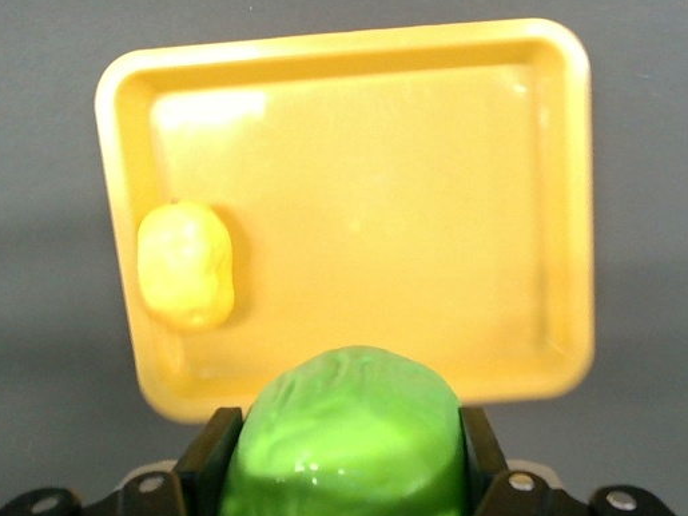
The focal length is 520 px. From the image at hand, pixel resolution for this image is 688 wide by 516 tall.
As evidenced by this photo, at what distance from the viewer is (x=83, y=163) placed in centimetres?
38.5

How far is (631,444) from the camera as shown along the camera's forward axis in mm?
400

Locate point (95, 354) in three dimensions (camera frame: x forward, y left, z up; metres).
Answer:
(0.409, 0.191, -0.075)

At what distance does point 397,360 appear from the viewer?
16.1cm

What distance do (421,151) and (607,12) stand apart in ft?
0.530

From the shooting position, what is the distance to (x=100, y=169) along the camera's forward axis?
385 millimetres

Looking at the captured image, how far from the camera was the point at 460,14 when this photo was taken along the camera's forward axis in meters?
0.354

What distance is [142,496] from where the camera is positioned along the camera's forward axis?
11.2 cm

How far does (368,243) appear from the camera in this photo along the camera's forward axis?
1.260 feet

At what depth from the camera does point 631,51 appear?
1.155 ft

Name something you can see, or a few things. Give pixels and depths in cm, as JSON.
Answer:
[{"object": "apple", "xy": [350, 460], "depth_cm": 13.0}]

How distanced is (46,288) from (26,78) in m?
0.153

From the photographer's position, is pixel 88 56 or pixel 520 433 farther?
pixel 520 433

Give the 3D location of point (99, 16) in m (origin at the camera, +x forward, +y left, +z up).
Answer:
(0.367, 0.171, 0.169)

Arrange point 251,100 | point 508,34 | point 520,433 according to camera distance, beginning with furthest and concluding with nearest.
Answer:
point 520,433 > point 251,100 > point 508,34

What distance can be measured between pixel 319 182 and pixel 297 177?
1.7 cm

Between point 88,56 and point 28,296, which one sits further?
point 28,296

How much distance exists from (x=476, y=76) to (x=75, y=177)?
0.299 m
